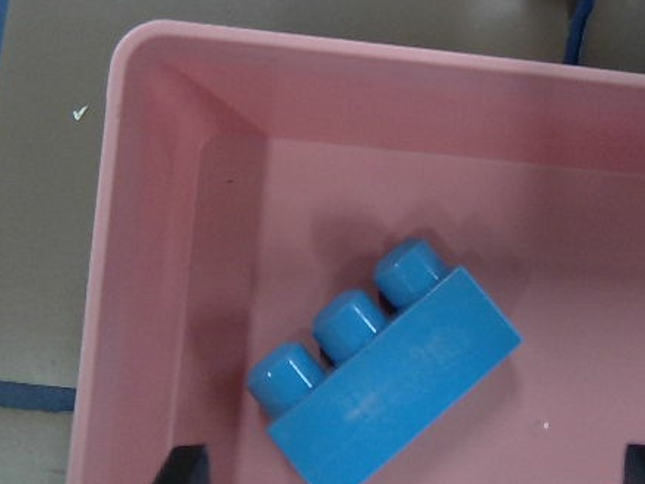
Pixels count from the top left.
Tell me if the blue block seen at [382, 382] is beyond 10 cm from the camera. (yes/no)
Yes
So which is further, the point at [119, 462] or the point at [278, 405]?
point at [278, 405]
How much distance lies between the point at [261, 459] and the blue block seen at [382, 382], point to point, in centimetres?
6.8
Checking: how far is the point at [261, 459] from my camera right now, in centimetres?
28.4
